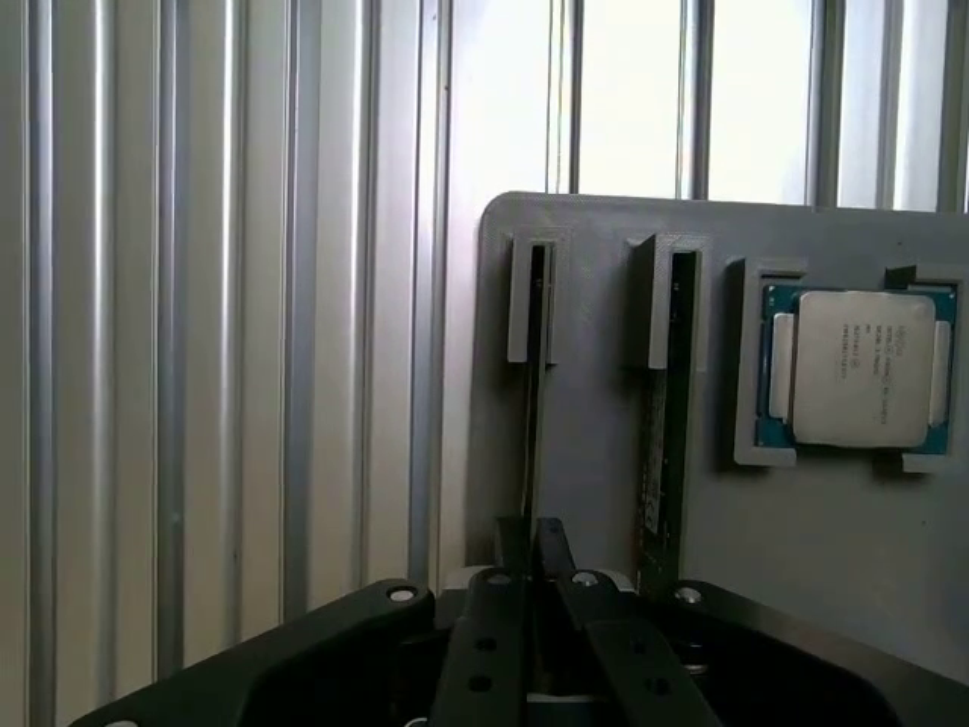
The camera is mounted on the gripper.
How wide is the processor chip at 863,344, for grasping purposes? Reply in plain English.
Measured across, the processor chip at 863,344 comes to 3.8 centimetres.

